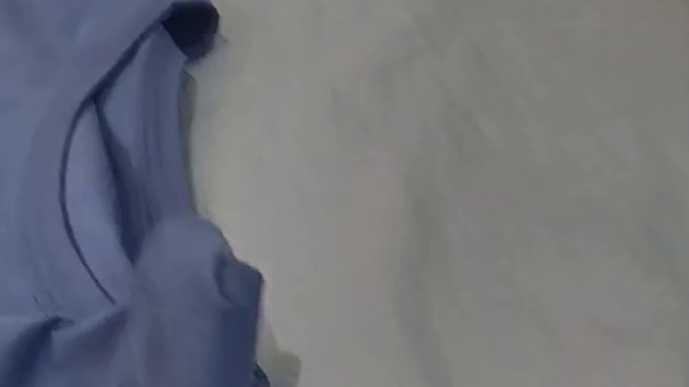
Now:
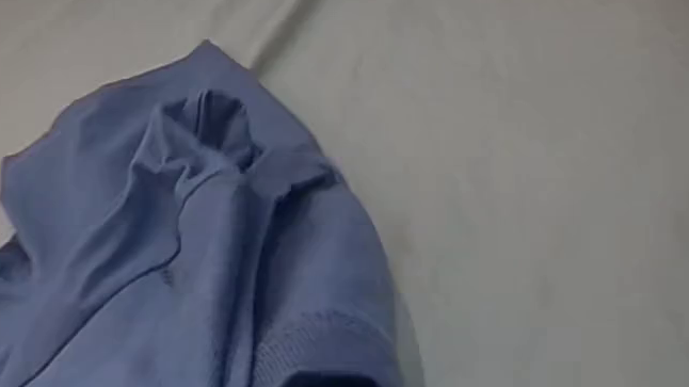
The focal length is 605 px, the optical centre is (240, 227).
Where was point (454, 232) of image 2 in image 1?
out of view
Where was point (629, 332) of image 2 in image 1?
[377, 32]
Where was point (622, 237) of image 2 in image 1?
out of view
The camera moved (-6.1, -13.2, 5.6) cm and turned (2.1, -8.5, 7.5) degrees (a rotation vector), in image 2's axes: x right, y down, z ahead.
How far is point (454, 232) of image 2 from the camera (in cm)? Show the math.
In image 1: out of view, so can't triangulate
Estimated depth: about 26.2 cm
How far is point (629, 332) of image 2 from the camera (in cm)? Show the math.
In image 1: (377, 32)
Lens distortion: too large to triangulate
Estimated depth: about 20.3 cm
